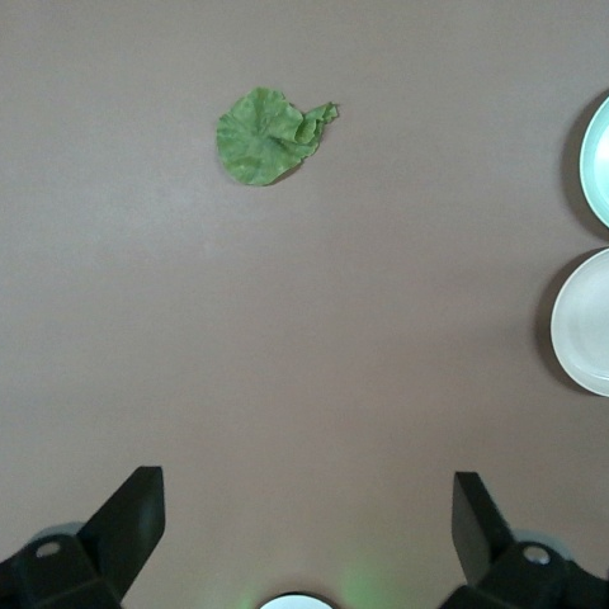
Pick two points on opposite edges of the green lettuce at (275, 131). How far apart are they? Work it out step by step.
Actual size ≈ 10.1 cm
Opposite edges: (250, 93), (298, 164)
Size in pixels = √((298 - 250)² + (164 - 93)²) = 86 px
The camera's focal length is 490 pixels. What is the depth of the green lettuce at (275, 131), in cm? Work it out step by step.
Depth = focal length × actual size / size in pixels = 490 × 10.1 / 86 = 57.5 cm
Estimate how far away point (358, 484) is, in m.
0.681
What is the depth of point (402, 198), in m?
0.610
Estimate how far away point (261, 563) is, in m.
0.707
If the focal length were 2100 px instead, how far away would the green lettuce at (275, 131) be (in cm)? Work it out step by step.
Depth = focal length × actual size / size in pixels = 2100 × 10.1 / 86 = 246.6 cm
